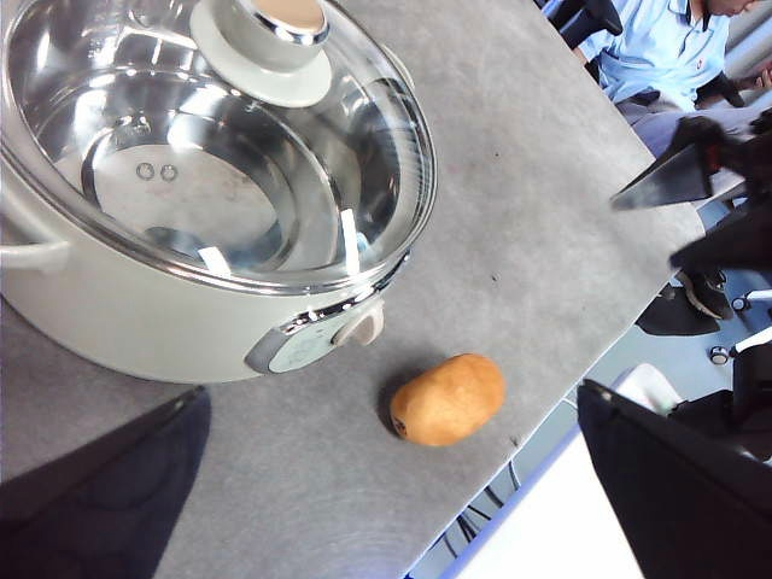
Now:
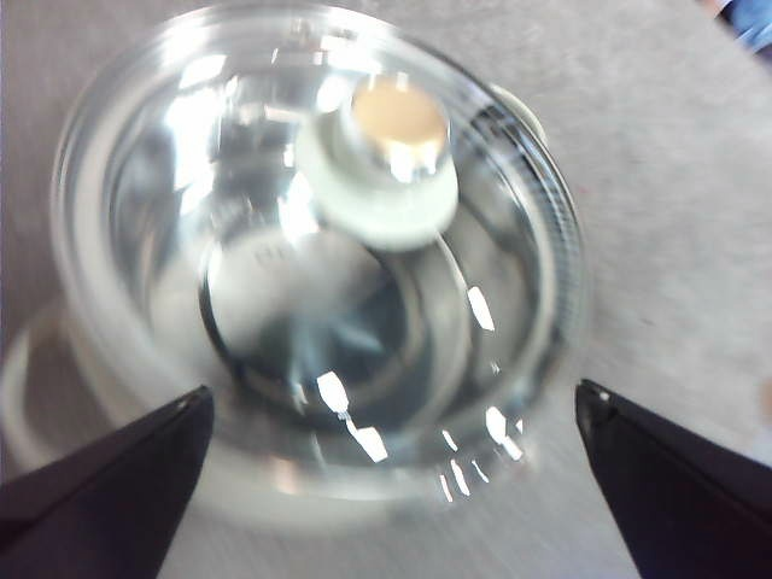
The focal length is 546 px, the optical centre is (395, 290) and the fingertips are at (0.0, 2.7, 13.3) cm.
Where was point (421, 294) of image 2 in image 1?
[300, 222]
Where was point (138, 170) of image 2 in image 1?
[44, 41]
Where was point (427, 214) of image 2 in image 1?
[303, 88]
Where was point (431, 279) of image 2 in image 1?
[309, 205]
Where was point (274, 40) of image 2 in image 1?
out of view
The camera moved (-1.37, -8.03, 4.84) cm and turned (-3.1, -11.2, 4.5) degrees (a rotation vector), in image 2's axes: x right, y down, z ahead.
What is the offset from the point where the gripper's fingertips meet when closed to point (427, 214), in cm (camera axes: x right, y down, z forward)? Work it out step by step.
Match in image 1: (303, 88)
Lens distortion: small
Corrected for the turn = (303, 88) rotated by (3.1, 11.2, -4.5) degrees = (393, 61)
Parallax in y = 61 - 214 = -153 px
Pixels from centre = 61 - 290 = -229 px
Depth = (focal length * move down - pixels from centre * move ahead) / parallax = (546 * (-8.03) - (-229) * 4.84) / (-153) = (-4384.38 - (-1108.36)) / (-153) = -3276.02 / (-153) = 21.4 cm
Right of the camera = (x - centre x) * depth / focal length = (427 - 395) * 21.4 / 546 = 1.3 cm
Down from the camera = (y - centre y) * depth / focal length = (214 - 290) * 21.4 / 546 = -3.0 cm
From the fingertips = (right, down, depth) - fingertips = (1.3, -3.0, 21.4) - (0.0, 2.7, 13.3) = (1.3, -5.7, 8.1) cm
Between the fingers? no
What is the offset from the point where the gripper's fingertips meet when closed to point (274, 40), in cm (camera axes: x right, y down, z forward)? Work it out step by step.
Match in image 1: out of view, so can't triangulate
Depth by eye ≈ 28.4 cm
Right of the camera = (x - centre x) * depth / focal length = (274 - 395) * 28.4 / 546 = -6.3 cm
Down from the camera = (y - centre y) * depth / focal length = (40 - 290) * 28.4 / 546 = -13.0 cm
From the fingertips = (right, down, depth) - fingertips = (-6.3, -13.0, 28.4) - (0.0, 2.7, 13.3) = (-6.3, -15.7, 15.1) cm
Between the fingers? no
